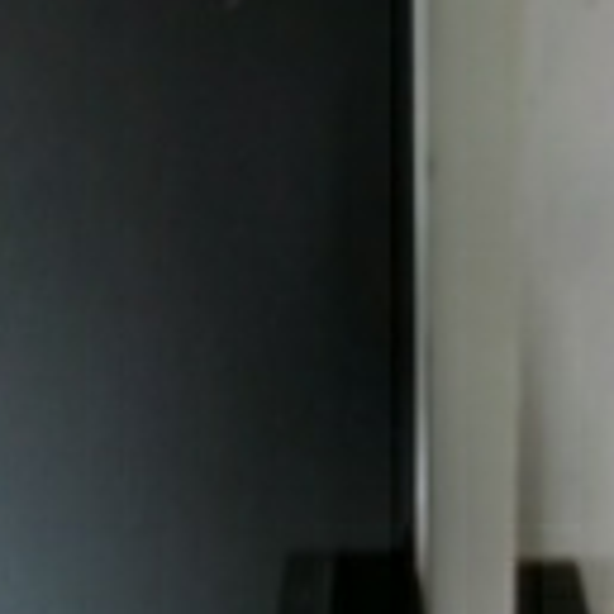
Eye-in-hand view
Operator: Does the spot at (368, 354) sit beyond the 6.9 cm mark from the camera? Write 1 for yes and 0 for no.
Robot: 1
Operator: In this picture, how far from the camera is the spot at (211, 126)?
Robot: 8.8 cm, roughly.
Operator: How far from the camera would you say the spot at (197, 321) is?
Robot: About 9.4 cm from the camera.
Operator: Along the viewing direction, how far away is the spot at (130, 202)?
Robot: About 9.2 cm from the camera.
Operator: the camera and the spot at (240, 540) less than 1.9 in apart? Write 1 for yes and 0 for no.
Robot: 0
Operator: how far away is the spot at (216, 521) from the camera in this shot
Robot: The camera is 10.1 cm from the spot at (216, 521).
